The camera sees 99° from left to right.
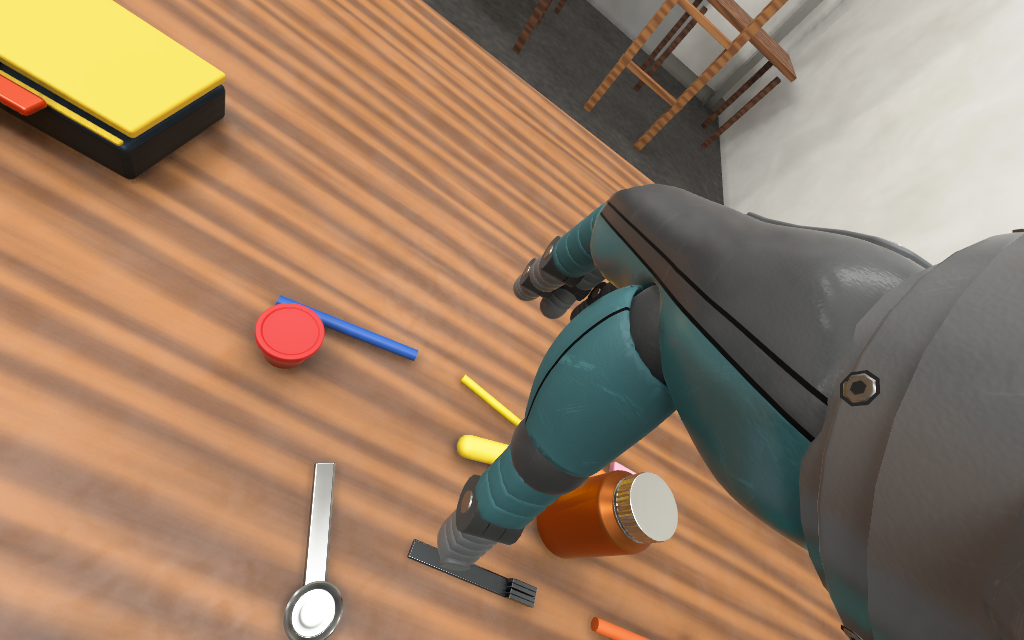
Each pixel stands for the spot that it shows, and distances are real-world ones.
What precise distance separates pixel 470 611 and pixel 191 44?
858 mm

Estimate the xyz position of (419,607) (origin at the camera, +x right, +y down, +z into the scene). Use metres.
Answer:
(-0.099, 0.308, 0.472)

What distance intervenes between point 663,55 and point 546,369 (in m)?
3.935

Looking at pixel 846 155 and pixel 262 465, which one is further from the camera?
pixel 846 155

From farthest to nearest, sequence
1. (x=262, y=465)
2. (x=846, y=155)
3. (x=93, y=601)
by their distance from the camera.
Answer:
(x=846, y=155) > (x=262, y=465) > (x=93, y=601)

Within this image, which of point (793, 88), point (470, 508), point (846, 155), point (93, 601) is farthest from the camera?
point (793, 88)

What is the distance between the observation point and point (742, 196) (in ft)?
10.659

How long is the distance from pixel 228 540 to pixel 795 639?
33.72 inches

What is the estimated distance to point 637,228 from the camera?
105 mm

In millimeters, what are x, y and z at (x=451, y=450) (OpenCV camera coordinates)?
(-78, 169, 569)

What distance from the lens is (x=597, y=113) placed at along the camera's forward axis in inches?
118.16

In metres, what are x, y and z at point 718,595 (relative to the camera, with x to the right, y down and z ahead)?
(0.321, 0.428, 0.684)

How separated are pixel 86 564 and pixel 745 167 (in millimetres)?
3995

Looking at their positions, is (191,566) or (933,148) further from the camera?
(933,148)

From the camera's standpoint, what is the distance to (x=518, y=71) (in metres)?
2.707

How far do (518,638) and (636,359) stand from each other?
555 millimetres

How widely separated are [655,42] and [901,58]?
198.8 centimetres

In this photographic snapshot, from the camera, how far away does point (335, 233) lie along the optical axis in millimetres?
626

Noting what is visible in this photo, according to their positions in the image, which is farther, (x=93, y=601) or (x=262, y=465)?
(x=262, y=465)

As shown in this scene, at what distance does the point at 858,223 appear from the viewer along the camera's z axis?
223.6cm

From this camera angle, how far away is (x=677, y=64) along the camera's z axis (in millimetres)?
4097

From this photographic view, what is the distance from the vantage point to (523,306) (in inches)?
29.47

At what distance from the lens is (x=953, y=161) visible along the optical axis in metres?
1.971
